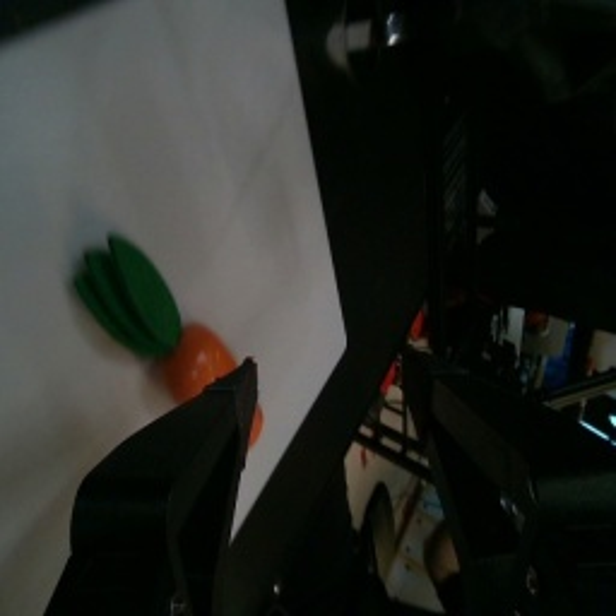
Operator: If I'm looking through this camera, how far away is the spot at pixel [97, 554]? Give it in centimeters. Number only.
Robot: 7.0
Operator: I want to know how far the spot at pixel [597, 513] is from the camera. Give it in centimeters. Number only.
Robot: 7.0
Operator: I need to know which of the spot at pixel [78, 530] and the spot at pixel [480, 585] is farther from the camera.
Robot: spot at pixel [480, 585]
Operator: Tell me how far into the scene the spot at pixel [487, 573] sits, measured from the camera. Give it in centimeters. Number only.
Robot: 9.8
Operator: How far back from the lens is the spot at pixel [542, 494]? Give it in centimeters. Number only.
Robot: 7.0
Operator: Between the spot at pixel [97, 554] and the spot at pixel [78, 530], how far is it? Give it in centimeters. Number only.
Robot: 0.5
